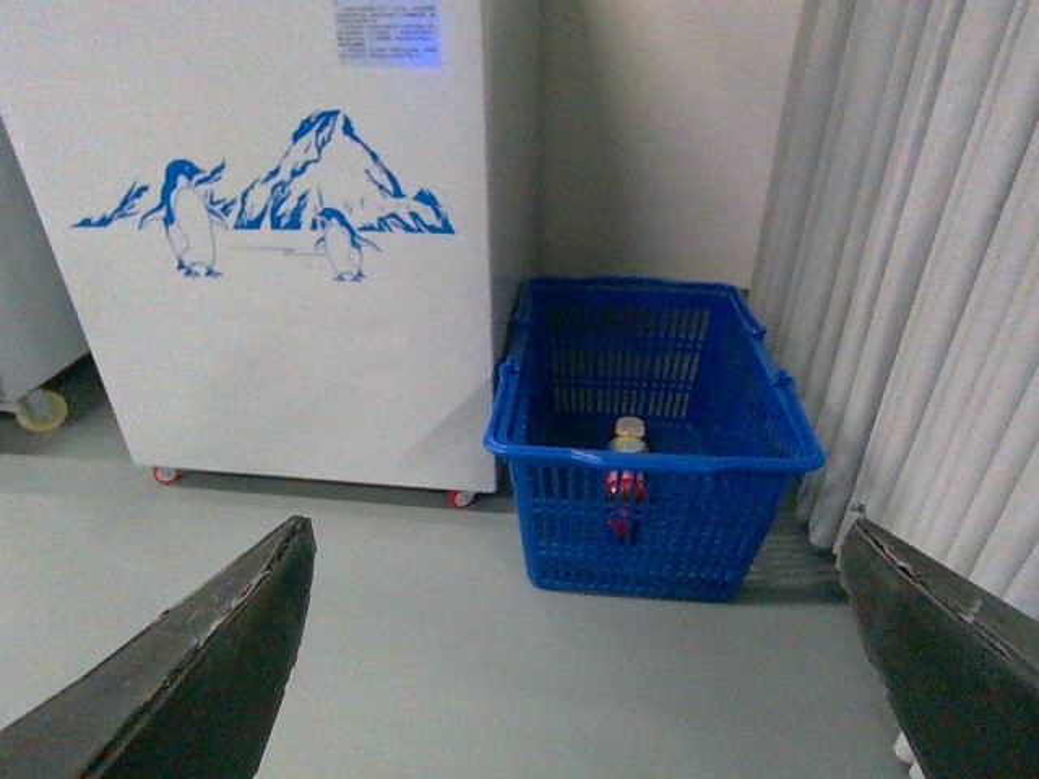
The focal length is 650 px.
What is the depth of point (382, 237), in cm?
70.5
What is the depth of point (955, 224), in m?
0.555
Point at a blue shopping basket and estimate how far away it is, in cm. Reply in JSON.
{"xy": [700, 520], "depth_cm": 71.3}
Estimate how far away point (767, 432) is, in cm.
73.5
